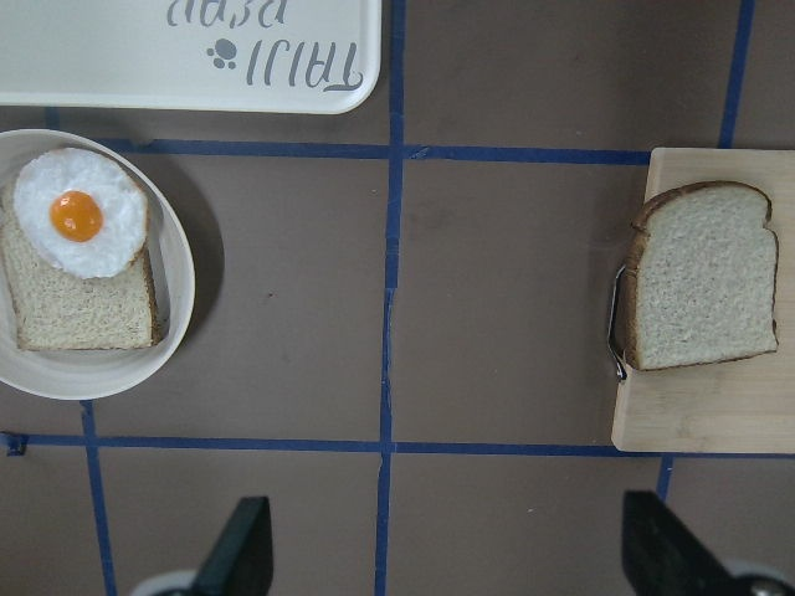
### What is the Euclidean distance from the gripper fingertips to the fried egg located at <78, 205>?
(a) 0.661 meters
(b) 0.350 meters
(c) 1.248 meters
(b) 0.350 meters

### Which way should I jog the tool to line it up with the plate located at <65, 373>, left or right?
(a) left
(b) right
(a) left

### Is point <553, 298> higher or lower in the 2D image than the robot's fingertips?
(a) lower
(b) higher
(b) higher

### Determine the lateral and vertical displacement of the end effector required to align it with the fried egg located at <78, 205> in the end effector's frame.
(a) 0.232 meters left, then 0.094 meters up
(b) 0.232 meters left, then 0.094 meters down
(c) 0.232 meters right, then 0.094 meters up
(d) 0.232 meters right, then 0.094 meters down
(a) 0.232 meters left, then 0.094 meters up

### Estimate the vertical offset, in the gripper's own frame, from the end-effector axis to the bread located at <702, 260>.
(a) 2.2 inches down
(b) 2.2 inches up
(b) 2.2 inches up

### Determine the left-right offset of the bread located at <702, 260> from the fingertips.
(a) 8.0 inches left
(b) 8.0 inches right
(b) 8.0 inches right

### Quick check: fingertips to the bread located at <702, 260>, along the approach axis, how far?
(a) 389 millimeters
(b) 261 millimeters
(b) 261 millimeters

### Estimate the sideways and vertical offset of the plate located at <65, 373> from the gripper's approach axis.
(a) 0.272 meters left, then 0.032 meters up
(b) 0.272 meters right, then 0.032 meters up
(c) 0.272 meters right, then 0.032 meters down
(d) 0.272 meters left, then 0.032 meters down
(d) 0.272 meters left, then 0.032 meters down

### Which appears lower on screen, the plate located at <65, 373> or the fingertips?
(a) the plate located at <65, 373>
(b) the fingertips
(b) the fingertips

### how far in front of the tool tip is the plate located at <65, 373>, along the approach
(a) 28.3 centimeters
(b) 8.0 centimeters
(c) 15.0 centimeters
(a) 28.3 centimeters

